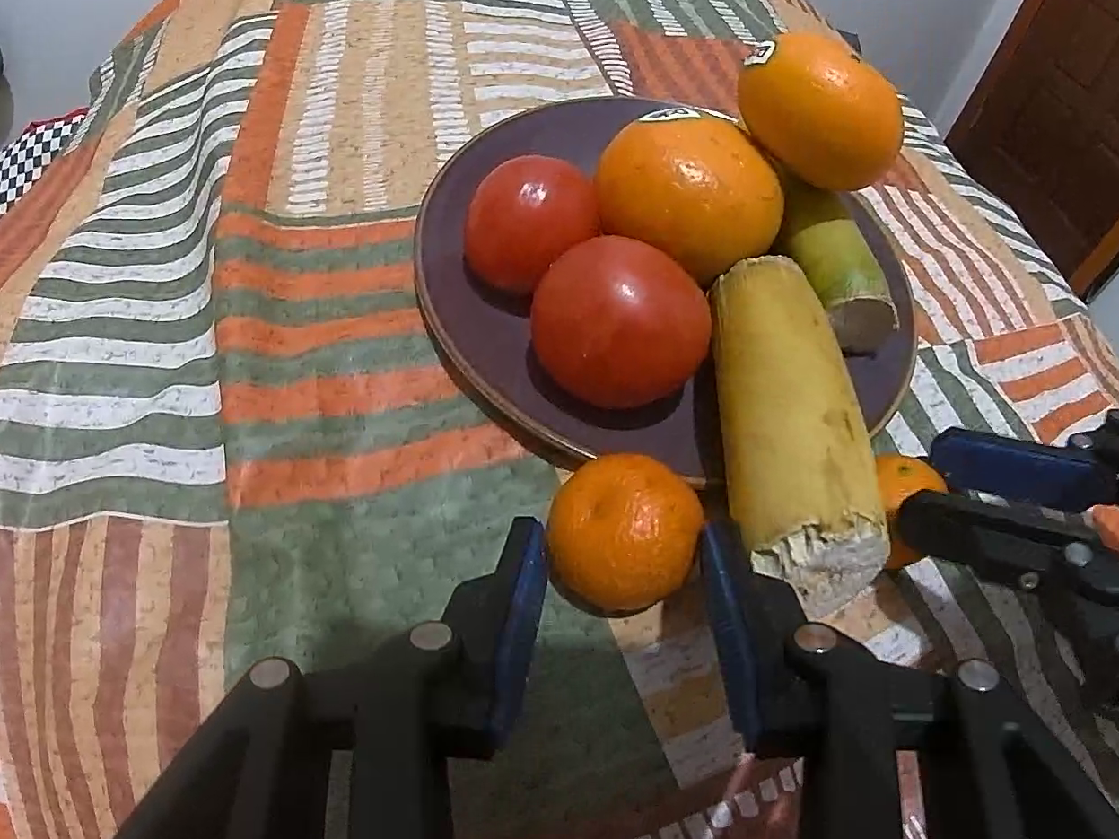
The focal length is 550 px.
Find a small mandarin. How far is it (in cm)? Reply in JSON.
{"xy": [624, 544], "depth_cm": 11.5}
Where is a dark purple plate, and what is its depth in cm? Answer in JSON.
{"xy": [446, 262], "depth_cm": 17.4}
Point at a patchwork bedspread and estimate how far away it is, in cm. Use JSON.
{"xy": [177, 352], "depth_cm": 14.9}
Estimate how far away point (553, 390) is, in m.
0.162
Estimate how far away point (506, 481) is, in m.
0.150
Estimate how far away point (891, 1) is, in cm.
127.1
